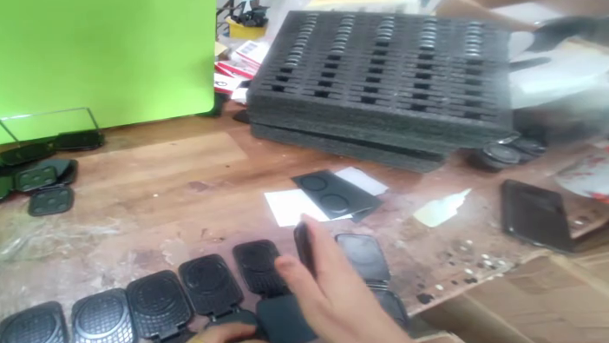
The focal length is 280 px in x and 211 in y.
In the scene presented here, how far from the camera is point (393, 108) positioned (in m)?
0.42

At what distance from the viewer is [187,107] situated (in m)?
0.55

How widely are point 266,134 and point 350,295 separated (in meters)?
0.40

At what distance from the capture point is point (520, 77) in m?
0.62

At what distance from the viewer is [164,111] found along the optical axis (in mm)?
528

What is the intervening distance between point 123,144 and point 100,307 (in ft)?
1.20

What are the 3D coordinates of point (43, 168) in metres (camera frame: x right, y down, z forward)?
(-0.422, -0.006, 0.357)

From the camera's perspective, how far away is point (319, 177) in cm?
52.4

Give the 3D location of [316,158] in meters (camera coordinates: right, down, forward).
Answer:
(0.018, -0.033, 0.568)

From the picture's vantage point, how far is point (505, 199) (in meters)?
0.58

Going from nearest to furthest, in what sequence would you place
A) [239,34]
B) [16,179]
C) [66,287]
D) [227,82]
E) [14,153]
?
[66,287], [16,179], [14,153], [227,82], [239,34]

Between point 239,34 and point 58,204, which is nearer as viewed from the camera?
point 58,204

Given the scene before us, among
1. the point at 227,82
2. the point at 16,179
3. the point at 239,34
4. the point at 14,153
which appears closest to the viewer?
the point at 16,179

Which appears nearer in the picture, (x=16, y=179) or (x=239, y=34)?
(x=16, y=179)

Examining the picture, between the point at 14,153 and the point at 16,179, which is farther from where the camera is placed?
the point at 14,153

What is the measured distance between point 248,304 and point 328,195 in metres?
0.25

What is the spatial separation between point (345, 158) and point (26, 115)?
605mm

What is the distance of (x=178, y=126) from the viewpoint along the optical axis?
55.2 cm

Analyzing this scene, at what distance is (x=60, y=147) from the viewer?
0.42 metres

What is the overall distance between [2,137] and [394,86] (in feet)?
2.20

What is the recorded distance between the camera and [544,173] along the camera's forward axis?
2.288ft

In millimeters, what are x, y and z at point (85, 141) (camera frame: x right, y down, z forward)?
(-407, -76, 431)

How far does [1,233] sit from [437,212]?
618mm
